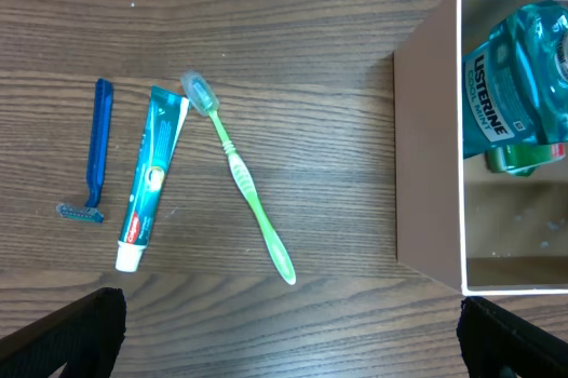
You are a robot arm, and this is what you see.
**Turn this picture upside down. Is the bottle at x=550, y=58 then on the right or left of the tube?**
left

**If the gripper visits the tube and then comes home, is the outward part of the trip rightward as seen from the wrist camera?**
no

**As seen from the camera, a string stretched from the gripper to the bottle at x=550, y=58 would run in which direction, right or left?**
right

